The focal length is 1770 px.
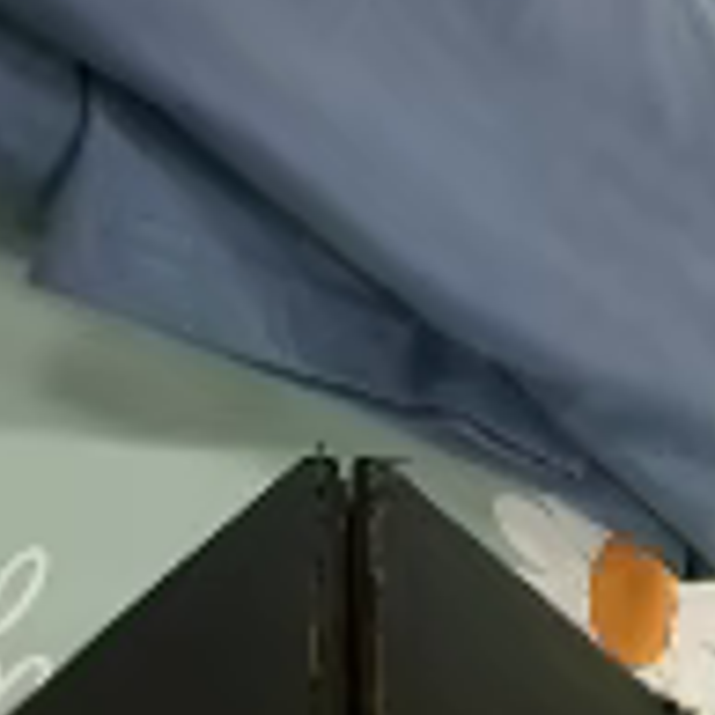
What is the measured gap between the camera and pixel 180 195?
0.39 metres

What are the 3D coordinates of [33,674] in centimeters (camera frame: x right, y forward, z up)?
(-6.4, 35.5, -6.3)

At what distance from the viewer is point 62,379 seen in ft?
1.20

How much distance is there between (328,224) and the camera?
42.3 centimetres

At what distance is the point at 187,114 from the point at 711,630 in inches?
9.02

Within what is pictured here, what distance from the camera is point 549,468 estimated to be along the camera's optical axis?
471mm

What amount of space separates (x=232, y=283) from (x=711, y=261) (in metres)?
0.19

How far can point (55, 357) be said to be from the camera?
366mm

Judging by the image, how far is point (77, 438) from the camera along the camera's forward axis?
36.8cm

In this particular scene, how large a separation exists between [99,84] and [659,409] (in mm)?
203

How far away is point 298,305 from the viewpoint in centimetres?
41.4

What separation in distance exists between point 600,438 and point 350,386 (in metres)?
0.09

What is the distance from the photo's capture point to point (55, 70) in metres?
0.37

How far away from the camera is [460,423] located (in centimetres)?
44.9

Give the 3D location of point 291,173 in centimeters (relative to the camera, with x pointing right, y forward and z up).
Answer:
(-1.6, 41.6, 4.3)

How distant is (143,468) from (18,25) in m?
0.10

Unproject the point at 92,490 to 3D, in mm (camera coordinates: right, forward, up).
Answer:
(-55, 369, -27)
